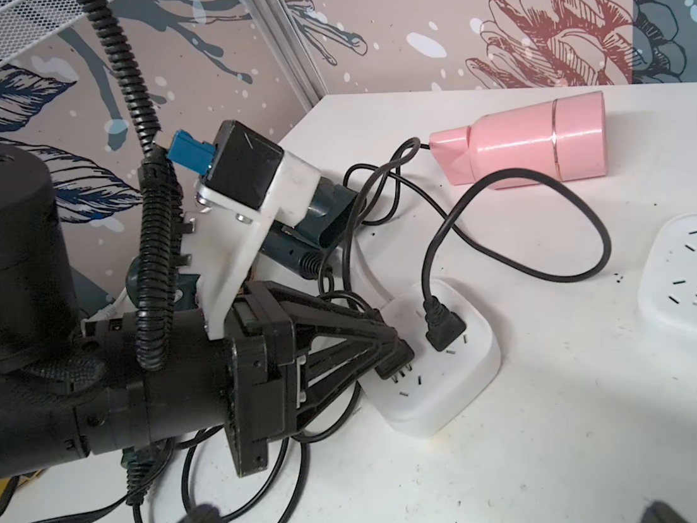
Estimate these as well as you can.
Looking through the camera, the spot at 123,514 is about 38.7 cm away.
The distance from the spot at 439,330 to the spot at 65,102 is 58.1 cm.
When the spot at 129,440 and the spot at 439,330 are compared by camera distance, the farther is the spot at 439,330.
From the viewpoint of this photo, the spot at 65,102 is 62.8 cm away.
The distance between the camera and the spot at 213,312 comes out to 21.1 cm.
The spot at 691,179 lies at roughly 30.8 cm from the camera.
In this image, the depth of the spot at 663,376 is roughly 23.2 cm.
